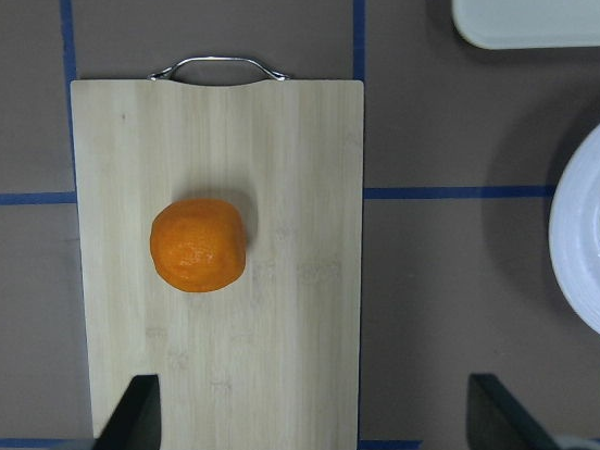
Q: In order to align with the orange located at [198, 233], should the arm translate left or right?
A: Left.
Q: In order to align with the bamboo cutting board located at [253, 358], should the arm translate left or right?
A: Left.
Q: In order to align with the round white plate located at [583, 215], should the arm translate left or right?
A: Right.
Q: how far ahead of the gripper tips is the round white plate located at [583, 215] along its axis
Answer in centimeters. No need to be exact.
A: 21 centimeters.
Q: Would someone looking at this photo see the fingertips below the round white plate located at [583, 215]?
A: Yes.
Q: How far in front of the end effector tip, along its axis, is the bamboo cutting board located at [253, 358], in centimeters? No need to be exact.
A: 25 centimeters.
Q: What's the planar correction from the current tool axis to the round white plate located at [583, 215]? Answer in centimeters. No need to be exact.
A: 22 centimeters to the right, then 3 centimeters up.
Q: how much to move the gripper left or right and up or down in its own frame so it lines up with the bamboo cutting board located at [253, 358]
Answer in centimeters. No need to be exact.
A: 3 centimeters to the left, then 9 centimeters down.
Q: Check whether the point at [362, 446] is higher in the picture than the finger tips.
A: No.
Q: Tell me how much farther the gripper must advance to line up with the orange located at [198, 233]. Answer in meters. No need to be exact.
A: 0.18 meters.
